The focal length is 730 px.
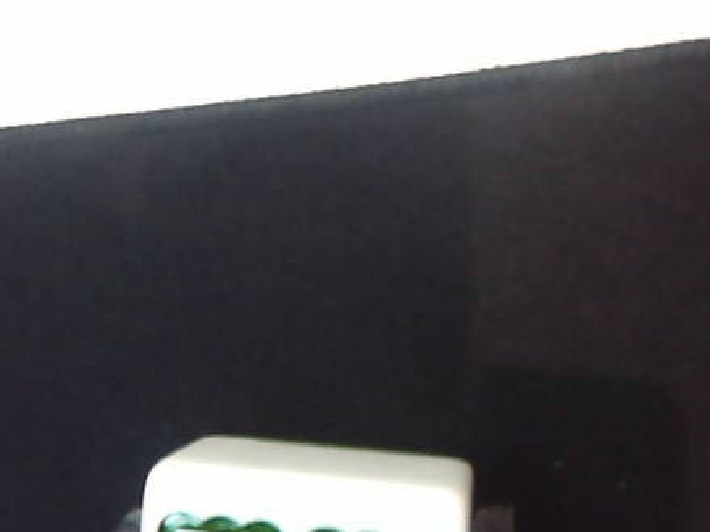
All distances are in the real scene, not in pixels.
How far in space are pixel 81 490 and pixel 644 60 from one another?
0.391ft

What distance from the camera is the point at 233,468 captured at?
0.320 ft

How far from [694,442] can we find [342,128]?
7.5cm

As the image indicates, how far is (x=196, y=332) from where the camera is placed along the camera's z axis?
12.7cm

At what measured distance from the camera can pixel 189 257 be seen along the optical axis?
12.8 centimetres

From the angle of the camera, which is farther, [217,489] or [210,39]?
[210,39]

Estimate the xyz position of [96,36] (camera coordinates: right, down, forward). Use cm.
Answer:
(-4.7, -4.2, 13.5)

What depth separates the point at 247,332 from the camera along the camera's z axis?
12.5 centimetres

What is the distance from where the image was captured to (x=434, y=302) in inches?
4.72

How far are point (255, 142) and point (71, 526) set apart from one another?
0.243 ft

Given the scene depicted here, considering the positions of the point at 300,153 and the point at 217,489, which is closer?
the point at 217,489

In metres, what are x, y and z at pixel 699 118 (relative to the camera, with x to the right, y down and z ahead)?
(0.054, -0.023, 0.114)

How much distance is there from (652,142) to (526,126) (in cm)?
2.0

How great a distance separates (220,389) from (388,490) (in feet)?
0.139

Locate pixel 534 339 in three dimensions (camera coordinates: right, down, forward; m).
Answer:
(0.029, 0.012, 0.117)

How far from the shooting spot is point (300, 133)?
0.125 m

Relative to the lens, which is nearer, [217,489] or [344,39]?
[217,489]

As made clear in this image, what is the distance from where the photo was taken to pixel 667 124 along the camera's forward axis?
0.378ft

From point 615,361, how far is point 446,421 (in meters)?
0.028

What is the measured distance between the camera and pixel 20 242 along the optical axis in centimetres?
13.4

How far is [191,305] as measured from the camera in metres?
0.127
